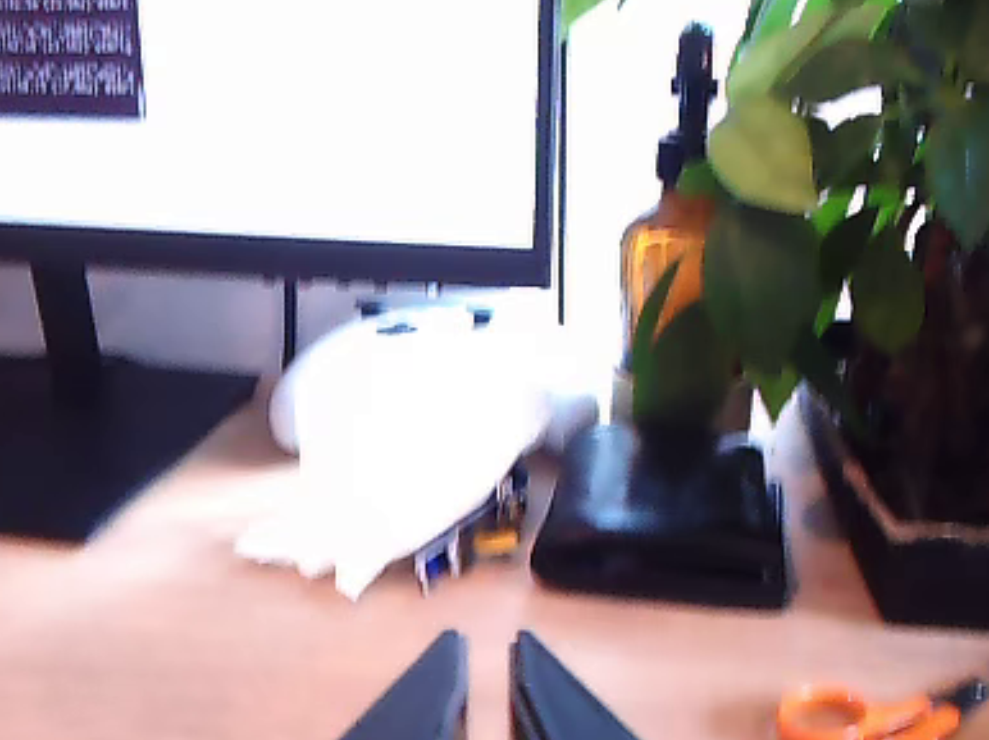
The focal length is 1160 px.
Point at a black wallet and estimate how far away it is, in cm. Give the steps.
Location: (662, 515)
Endpoints: (551, 505), (783, 525)
Size in the image = sqrt((783 - 551)^2 + (525 - 505)^2) = 233 px
True size ≈ 8.8 cm
Depth = focal length * true size / size in the image = 1160 * 8.8 / 233 = 43.8 cm
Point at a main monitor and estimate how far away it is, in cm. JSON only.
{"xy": [62, 37], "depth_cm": 44.0}
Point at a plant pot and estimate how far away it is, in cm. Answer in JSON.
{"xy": [941, 574], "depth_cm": 39.9}
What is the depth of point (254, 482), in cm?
52.9
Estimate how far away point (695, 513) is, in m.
0.443
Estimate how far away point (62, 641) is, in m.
0.419
